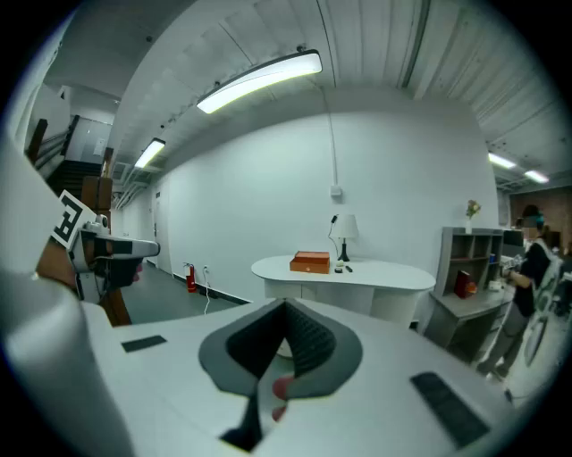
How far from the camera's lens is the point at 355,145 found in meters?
1.035

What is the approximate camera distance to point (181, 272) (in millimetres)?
2095

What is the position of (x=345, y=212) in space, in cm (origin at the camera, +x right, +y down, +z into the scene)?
(50.5, -15.0, 111.1)

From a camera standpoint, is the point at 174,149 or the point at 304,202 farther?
the point at 174,149

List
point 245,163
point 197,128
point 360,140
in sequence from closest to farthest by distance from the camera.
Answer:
point 360,140 < point 245,163 < point 197,128

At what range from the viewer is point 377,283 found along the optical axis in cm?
58.4

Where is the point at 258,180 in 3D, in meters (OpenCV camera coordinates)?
(-0.308, -0.536, 1.395)

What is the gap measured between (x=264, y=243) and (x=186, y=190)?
174.0 centimetres

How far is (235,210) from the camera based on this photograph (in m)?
1.525

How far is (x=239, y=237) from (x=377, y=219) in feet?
4.701

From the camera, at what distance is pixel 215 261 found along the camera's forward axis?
1.701 meters

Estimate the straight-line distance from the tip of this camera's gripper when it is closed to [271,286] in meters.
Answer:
0.840

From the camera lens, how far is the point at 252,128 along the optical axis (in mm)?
1405

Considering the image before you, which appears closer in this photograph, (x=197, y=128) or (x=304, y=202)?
(x=304, y=202)

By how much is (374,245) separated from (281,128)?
4.886ft

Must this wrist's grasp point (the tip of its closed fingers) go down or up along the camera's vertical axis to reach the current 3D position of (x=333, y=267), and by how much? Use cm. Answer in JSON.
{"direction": "down", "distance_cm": 19.9}

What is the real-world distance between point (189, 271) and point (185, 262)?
381mm

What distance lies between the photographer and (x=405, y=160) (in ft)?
2.903

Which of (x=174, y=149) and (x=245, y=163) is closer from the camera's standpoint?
(x=245, y=163)

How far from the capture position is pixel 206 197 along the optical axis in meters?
1.713

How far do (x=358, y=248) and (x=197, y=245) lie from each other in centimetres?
214.3

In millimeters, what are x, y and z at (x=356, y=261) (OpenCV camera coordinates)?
(526, 244, 951)

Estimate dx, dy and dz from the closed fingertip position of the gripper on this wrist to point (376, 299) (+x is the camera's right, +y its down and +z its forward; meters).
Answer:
(0.532, 0.355, 0.550)

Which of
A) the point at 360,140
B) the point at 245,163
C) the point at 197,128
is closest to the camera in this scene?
the point at 360,140

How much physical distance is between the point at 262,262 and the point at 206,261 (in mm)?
1249

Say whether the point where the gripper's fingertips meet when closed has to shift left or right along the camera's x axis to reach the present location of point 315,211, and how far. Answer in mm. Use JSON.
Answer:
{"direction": "right", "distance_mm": 268}

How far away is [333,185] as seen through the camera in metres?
1.124
